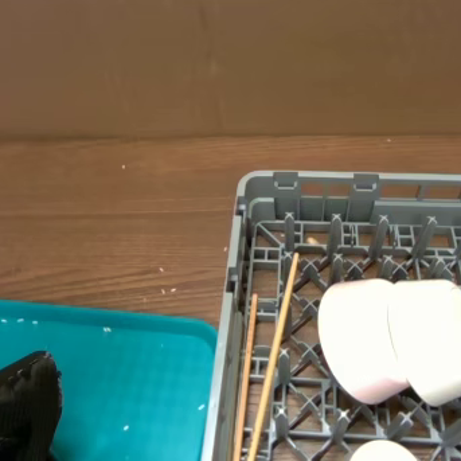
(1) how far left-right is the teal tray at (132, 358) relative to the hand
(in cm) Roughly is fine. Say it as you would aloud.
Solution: fifteen centimetres to the left
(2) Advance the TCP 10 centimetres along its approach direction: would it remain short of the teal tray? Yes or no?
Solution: yes
